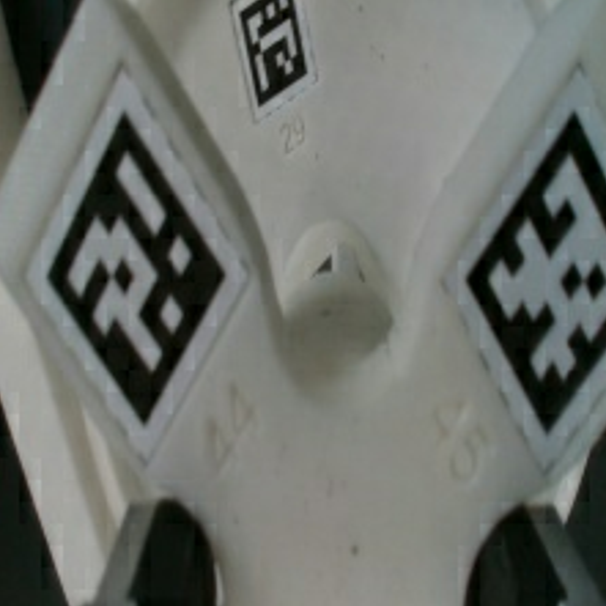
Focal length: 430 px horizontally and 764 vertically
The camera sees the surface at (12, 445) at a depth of 20.2 cm.
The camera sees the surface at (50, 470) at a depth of 17.1 cm.
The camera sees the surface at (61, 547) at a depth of 17.2 cm.
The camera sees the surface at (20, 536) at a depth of 20.9 cm.
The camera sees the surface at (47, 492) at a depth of 17.2 cm.
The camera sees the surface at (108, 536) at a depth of 17.0 cm.
